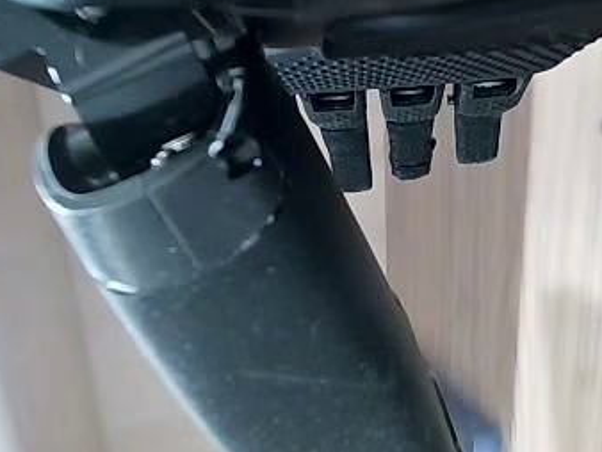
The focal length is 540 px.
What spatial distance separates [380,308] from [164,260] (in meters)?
0.03

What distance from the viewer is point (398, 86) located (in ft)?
0.31

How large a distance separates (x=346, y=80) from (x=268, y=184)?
3.5 cm

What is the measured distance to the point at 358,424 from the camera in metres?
0.07

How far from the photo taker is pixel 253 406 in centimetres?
7.1

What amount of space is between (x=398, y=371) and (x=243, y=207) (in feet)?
0.11

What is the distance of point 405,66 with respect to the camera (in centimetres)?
8.5

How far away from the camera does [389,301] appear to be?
7.6cm

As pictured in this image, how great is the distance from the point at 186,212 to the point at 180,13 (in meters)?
0.02

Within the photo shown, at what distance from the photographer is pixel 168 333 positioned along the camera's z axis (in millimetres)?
66

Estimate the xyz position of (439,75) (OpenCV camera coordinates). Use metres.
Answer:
(0.023, -0.025, 0.088)

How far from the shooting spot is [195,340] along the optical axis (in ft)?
0.22

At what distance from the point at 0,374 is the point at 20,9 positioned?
0.22m

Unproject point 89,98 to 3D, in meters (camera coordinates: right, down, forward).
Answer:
(-0.021, -0.013, 0.058)

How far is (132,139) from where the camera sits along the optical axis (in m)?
0.06

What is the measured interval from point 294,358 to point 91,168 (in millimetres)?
33

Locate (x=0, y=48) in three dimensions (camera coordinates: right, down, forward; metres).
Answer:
(-0.030, -0.018, 0.058)

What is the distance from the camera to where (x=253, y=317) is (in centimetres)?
6.5
